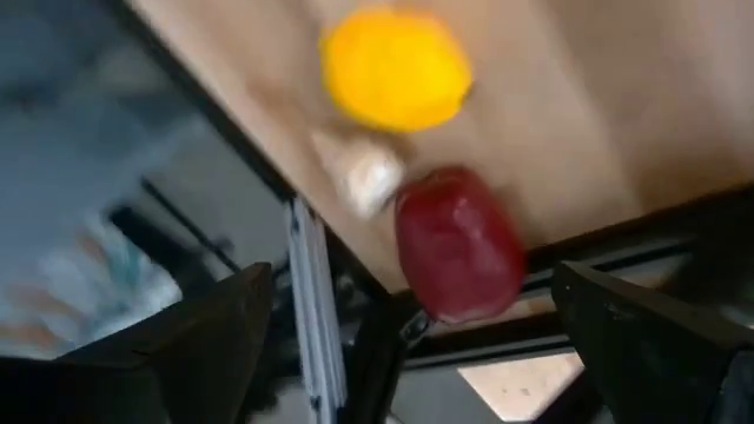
**Question:** If the photo is trimmed a little at a time from the top, which of the yellow lemon or the white garlic bulb gets cut off first?
**Answer:** the yellow lemon

**Question:** After mirroring the image top-to-bottom, which would appear higher, the yellow lemon or the dark red onion?
**Answer:** the dark red onion

